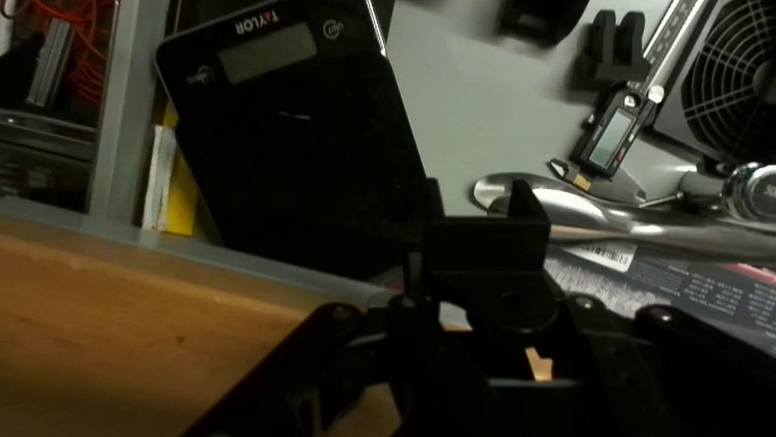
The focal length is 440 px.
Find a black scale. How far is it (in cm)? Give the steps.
Position in the image: (291, 152)
Edge pixels: (194, 180), (405, 112)
Size in pixels = √((405 - 194)² + (180 - 112)²) = 222 px
Real size ≈ 15.3 cm
Depth = focal length · real size / size in pixels = 440 · 15.3 / 222 = 30.3 cm
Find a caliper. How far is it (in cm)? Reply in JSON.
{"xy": [613, 136], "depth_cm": 30.9}
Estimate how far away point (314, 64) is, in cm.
29.5
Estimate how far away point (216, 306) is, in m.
0.195
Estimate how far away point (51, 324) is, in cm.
20.0
